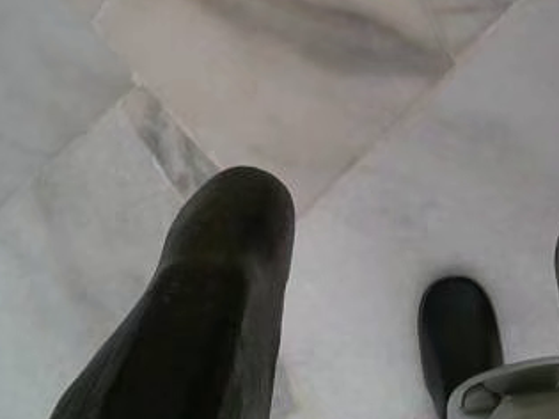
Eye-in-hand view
[request] What's the range from the camera to the surface at (68, 176)? Tell me briefly.
[reply] 0.709 meters.
[request] What's the range from the camera to the surface at (462, 274)? Tell me briefly.
[reply] 0.635 meters.
[request] What's the range from the camera to the surface at (485, 103)? Tell me briefly.
[reply] 0.633 meters.
[request] What's the range from the camera to the surface at (483, 409)? Tell me briefly.
[reply] 0.334 meters.
[request] What's the range from the camera to the surface at (497, 245)? Tell me briefly.
[reply] 0.631 meters.
[request] What's the range from the camera to the surface at (435, 47)? Tell me briefly.
[reply] 0.642 meters.
